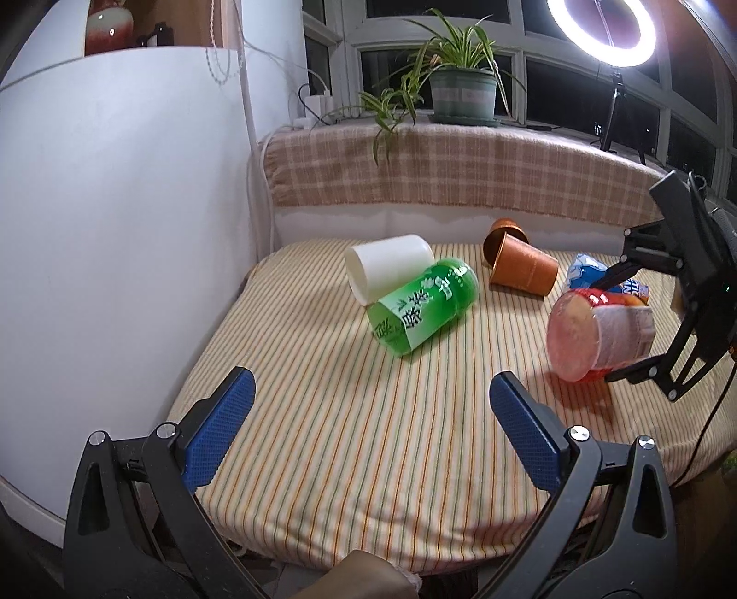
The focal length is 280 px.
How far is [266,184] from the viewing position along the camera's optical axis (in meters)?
0.48

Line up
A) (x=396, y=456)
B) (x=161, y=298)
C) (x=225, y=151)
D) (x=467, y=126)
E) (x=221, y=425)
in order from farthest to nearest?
1. (x=467, y=126)
2. (x=225, y=151)
3. (x=161, y=298)
4. (x=396, y=456)
5. (x=221, y=425)

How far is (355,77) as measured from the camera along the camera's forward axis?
0.91 metres

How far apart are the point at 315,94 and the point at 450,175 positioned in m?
0.53

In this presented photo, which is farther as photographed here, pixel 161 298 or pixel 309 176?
pixel 309 176

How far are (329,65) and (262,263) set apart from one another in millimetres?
922

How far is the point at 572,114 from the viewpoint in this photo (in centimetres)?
81.9

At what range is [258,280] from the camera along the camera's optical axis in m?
0.43

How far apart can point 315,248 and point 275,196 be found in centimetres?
13.2

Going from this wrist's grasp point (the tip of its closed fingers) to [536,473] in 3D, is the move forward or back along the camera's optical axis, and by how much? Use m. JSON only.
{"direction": "back", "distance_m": 0.068}

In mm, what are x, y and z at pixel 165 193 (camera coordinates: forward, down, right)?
(274, -124, -258)

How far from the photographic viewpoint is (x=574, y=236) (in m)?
0.43

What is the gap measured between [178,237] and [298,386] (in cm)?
25.2

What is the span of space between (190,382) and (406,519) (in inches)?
10.48

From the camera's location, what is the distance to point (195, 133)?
0.30 m

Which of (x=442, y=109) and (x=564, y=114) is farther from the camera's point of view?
(x=564, y=114)

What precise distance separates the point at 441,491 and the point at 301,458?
11.5cm

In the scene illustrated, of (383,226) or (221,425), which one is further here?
(383,226)

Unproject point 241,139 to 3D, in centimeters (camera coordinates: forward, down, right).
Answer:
(41.0, -26.8, -22.6)

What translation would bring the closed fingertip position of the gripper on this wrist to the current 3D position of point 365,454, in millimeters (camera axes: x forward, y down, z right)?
(72, 96, -3)

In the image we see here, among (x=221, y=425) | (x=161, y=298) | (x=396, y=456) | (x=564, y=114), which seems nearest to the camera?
(x=221, y=425)

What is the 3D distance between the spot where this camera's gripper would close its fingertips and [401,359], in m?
0.16

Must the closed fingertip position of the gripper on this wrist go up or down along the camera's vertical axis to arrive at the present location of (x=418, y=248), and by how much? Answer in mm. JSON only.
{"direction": "up", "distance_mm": 88}

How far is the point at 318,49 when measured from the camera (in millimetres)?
747

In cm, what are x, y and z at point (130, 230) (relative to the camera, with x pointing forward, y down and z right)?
(22.8, -7.0, -27.0)

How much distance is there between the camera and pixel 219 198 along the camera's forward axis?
38.4 centimetres

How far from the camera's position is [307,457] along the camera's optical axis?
0.20 meters
